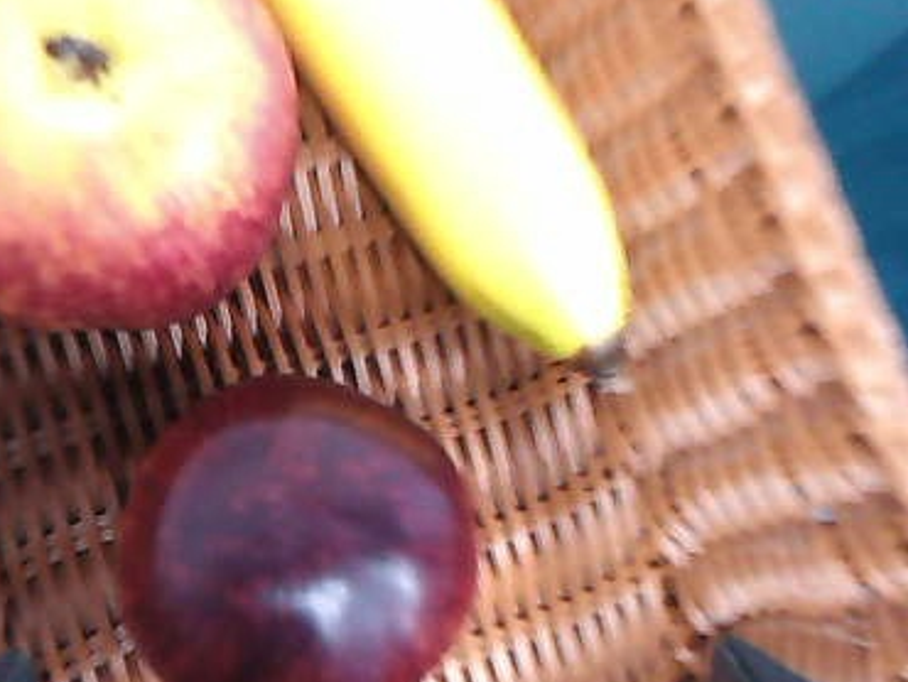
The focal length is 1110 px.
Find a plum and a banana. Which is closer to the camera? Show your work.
Plum: pixel (300, 550), depth ≈ 16.7 cm
Banana: pixel (398, 52), depth ≈ 20.2 cm
Comparison: 16.7 < 20.2
Closer: plum
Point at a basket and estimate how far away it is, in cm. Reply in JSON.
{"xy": [803, 457], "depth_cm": 20.3}
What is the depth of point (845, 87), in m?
0.27
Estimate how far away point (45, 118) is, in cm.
16.4
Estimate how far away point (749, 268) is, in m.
0.20
